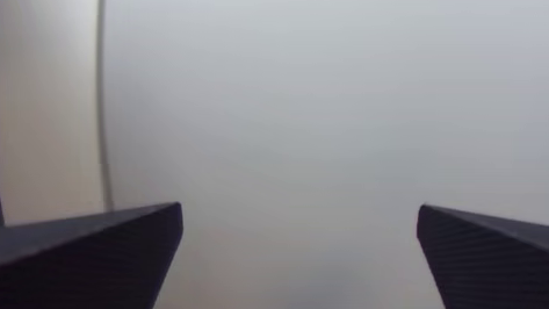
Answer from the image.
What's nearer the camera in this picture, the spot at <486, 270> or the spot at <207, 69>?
The spot at <486, 270>.

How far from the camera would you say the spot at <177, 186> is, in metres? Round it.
Approx. 0.78 m.

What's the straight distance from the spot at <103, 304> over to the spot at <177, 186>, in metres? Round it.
Approx. 0.73 m.

